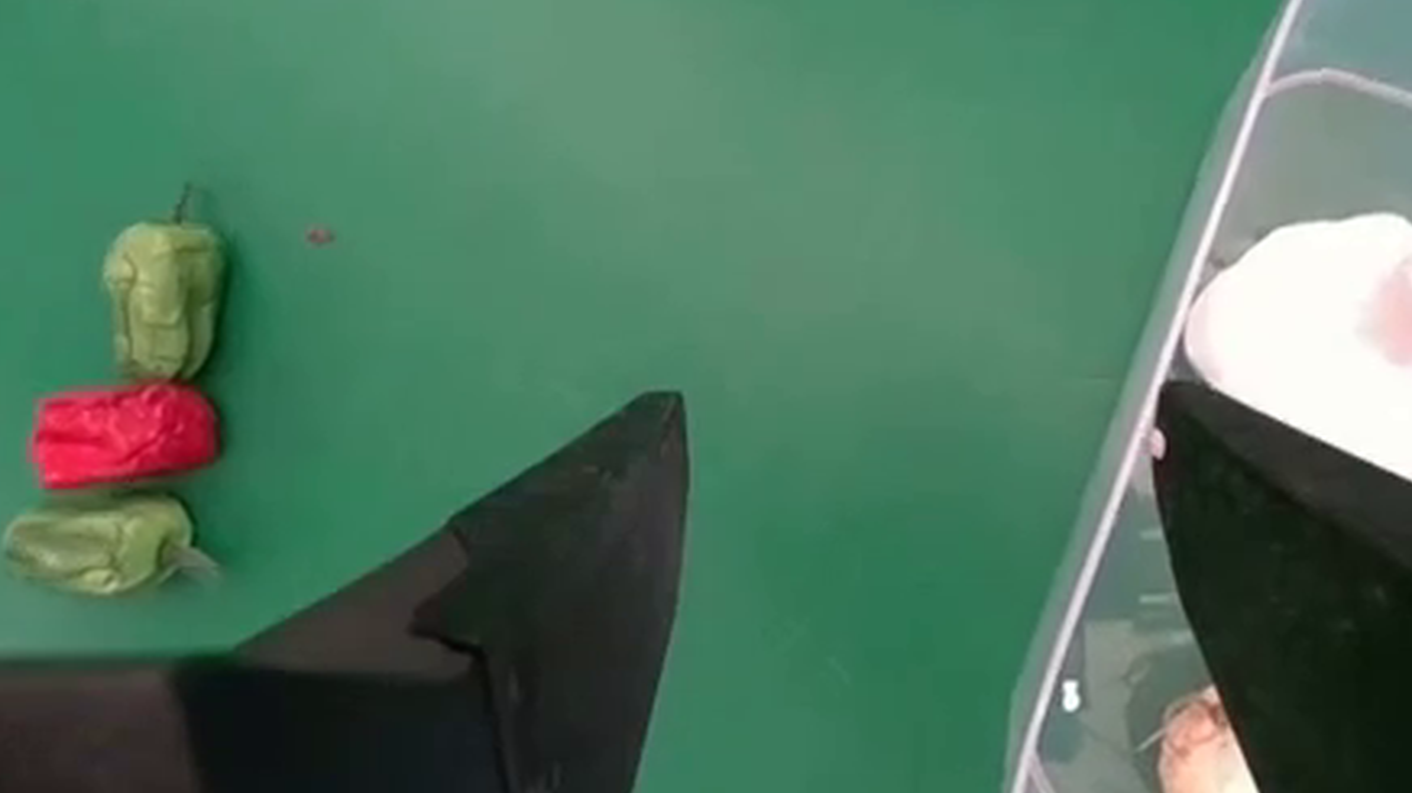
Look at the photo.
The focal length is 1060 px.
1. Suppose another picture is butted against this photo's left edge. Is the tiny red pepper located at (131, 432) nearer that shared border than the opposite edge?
Yes
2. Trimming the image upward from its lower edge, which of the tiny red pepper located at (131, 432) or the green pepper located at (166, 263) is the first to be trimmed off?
The tiny red pepper
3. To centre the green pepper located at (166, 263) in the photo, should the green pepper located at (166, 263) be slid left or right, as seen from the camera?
Right
